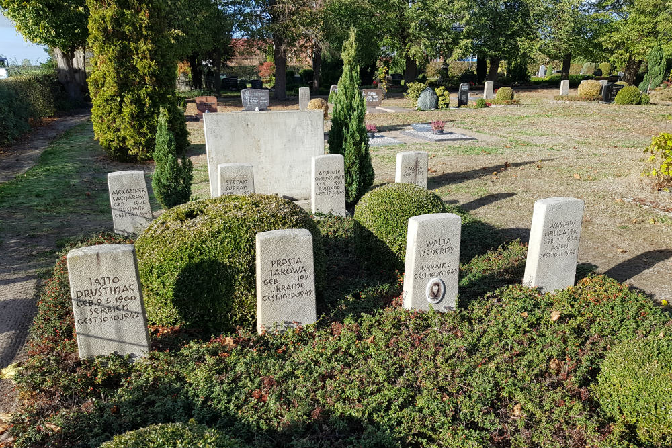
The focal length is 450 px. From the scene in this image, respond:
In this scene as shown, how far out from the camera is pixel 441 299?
544cm

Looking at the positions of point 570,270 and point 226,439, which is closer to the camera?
point 226,439

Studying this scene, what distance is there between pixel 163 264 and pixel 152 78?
1079 cm

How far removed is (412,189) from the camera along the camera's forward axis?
22.6 feet

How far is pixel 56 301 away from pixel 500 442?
489 cm

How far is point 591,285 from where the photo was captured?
18.6ft

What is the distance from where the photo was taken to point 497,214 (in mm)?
9047

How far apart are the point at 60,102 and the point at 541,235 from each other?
30.8 meters

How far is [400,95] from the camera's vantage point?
1457 inches

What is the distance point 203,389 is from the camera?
154 inches

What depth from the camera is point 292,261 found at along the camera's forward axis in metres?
4.77

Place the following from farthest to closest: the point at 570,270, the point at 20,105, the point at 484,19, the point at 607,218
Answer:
1. the point at 484,19
2. the point at 20,105
3. the point at 607,218
4. the point at 570,270

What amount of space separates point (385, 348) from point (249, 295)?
1574mm

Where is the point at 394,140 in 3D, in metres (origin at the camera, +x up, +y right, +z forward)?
(3.26, 2.26, 17.50)

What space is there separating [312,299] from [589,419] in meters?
2.79

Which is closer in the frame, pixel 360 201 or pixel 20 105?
pixel 360 201

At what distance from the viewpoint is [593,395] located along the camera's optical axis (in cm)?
409

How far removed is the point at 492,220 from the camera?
28.6ft

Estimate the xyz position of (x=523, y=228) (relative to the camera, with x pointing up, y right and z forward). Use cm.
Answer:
(-9, 343, 826)

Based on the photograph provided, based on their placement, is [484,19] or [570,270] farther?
[484,19]

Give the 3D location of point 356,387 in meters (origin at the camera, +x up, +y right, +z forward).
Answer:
(-1.45, 0.18, 4.02)

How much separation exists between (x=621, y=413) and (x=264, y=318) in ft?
11.2

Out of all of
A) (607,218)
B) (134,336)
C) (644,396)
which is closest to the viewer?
(644,396)
